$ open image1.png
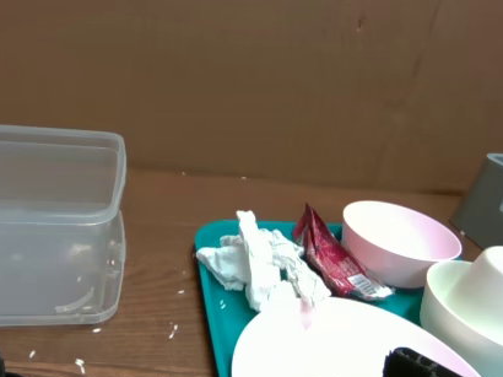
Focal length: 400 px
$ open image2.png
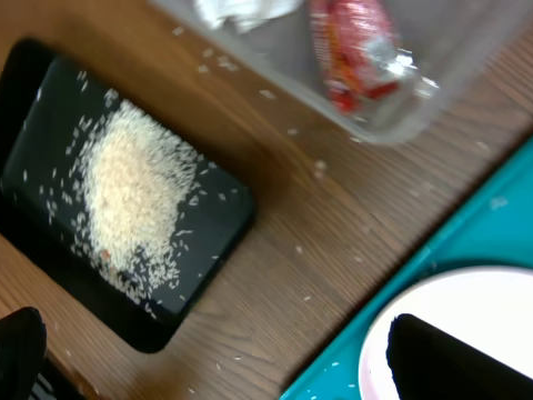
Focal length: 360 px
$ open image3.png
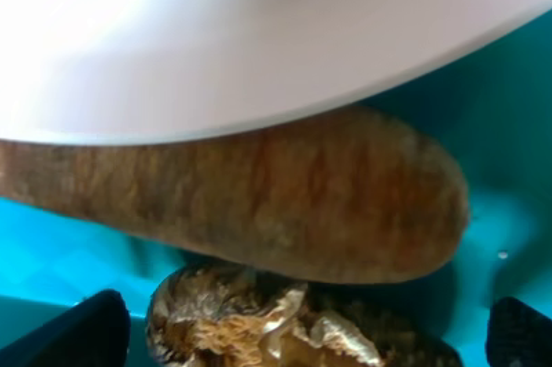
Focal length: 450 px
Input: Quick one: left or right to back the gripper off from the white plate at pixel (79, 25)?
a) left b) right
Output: b) right
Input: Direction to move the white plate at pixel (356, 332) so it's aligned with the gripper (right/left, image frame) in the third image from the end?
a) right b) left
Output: b) left
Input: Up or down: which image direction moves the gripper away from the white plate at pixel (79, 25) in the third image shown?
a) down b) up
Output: a) down
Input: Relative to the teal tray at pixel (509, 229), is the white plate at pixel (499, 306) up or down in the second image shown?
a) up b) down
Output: b) down
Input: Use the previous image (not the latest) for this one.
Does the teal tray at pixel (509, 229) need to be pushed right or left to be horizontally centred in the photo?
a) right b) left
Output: b) left
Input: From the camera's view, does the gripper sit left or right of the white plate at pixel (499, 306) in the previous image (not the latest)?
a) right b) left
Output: b) left
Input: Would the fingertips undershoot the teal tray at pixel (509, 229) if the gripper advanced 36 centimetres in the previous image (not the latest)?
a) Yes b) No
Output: b) No
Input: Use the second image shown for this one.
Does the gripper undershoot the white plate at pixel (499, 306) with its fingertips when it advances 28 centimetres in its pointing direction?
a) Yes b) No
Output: b) No
